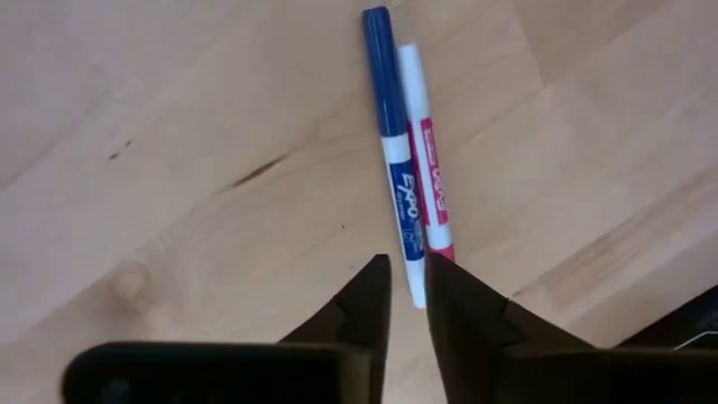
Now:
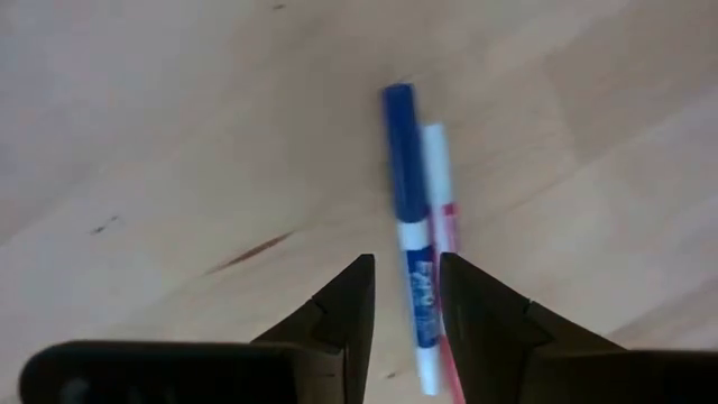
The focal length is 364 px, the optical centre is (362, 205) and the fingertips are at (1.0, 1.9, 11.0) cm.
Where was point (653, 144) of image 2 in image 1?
[611, 63]
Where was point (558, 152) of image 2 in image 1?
[524, 71]
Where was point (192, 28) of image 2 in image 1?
out of view
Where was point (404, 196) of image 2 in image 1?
[385, 114]
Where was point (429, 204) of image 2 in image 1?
[408, 120]
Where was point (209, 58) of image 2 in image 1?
out of view
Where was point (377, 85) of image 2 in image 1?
[357, 10]
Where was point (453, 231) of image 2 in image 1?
[431, 144]
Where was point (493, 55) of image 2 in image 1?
out of view
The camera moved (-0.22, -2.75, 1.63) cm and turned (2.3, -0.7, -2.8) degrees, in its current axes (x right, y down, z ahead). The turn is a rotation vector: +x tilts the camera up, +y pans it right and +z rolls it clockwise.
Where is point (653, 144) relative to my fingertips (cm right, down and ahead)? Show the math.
Same point in image 1: (611, 63)
Lens distortion: small
Without the rotation = (611, 63) rotated by (-2.3, 0.7, 2.8) degrees = (620, 91)
Shift in y = 91 - 144 = -53 px
Pixels from centre = 91 - 205 = -114 px
Depth = (focal length * move down - pixels from centre * move ahead) / shift = (364 * (-2.75) - (-114) * 1.63) / (-53) = (-1001 - (-185.82)) / (-53) = -815.18 / (-53) = 15.4 cm
Right of the camera ~ 12.5 cm
Down from the camera ~ -2.6 cm
Offset = (right, down, depth) - fingertips = (12.5, -2.6, 15.4) - (1.0, 1.9, 11.0) = (11.5, -4.5, 4.4) cm
Would the fingertips close on that exact spot? no
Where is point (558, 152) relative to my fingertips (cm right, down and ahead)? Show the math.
Same point in image 1: (524, 71)
Lens distortion: small
Without the rotation = (524, 71) rotated by (-2.3, 0.7, 2.8) degrees = (533, 95)
Shift in y = 95 - 152 = -57 px
Pixels from centre = 95 - 205 = -110 px
Depth = (focal length * move down - pixels from centre * move ahead) / shift = (364 * (-2.75) - (-110) * 1.63) / (-57) = (-1001 - (-179.3)) / (-57) = -821.7 / (-57) = 14.4 cm
Right of the camera = (x - centre x) * depth / focal length = (558 - 362) * 14.4 / 364 = 7.8 cm
Down from the camera = (y - centre y) * depth / focal length = (152 - 205) * 14.4 / 364 = -2.1 cm
Offset = (right, down, depth) - fingertips = (7.8, -2.1, 14.4) - (1.0, 1.9, 11.0) = (6.8, -4.0, 3.4) cm
Would the fingertips close on that exact spot? no
